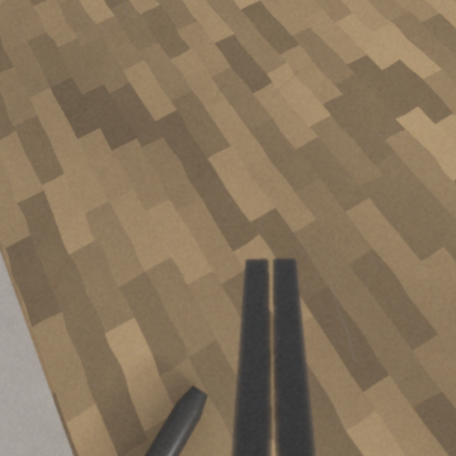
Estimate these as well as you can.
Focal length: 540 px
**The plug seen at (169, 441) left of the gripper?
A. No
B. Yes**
B.

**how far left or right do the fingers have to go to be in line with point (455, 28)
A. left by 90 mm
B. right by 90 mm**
B.

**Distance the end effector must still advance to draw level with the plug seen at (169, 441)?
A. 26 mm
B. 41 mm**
B.

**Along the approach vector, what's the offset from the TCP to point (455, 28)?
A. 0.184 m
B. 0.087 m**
A.

